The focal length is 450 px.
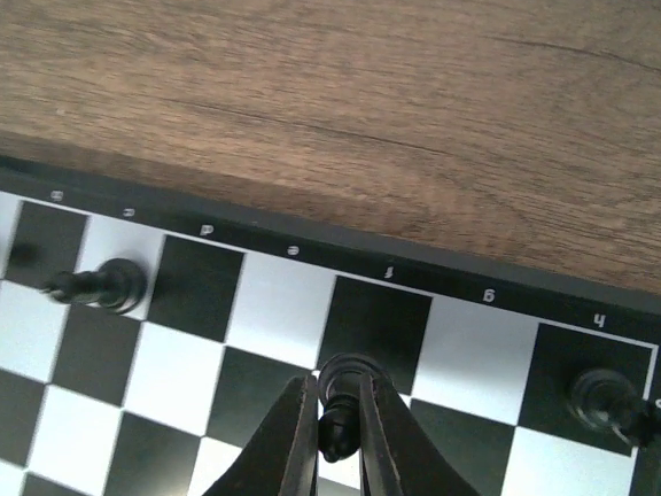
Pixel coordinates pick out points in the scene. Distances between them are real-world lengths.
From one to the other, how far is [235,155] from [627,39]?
0.14 m

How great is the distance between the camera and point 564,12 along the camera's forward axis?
0.507 ft

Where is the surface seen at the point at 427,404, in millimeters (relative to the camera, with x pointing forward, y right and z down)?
(137, 30, 48)

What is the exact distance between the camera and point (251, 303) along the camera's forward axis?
0.492 ft

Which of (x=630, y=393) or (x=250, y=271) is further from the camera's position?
(x=250, y=271)

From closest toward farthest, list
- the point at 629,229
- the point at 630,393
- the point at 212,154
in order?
the point at 630,393 → the point at 629,229 → the point at 212,154

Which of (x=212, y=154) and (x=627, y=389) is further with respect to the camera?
(x=212, y=154)

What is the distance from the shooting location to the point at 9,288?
168mm

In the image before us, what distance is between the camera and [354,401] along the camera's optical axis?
0.10m

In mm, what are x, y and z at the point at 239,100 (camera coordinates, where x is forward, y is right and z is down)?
(175, -36, -58)

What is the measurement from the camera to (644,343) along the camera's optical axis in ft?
0.42

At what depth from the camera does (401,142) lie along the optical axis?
16.2cm

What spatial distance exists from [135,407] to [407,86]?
0.490 feet

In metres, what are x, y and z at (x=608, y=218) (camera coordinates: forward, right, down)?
(0.147, 0.092, -0.010)

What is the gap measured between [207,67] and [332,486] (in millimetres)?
160

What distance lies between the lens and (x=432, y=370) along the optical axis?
13.8 cm

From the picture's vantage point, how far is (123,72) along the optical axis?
0.18m

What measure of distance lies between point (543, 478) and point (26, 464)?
0.17 m

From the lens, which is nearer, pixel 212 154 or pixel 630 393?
pixel 630 393

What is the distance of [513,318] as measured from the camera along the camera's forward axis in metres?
0.13

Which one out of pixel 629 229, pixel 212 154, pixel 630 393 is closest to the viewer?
pixel 630 393

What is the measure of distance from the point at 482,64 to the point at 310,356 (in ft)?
0.39

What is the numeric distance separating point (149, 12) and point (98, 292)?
0.400 ft
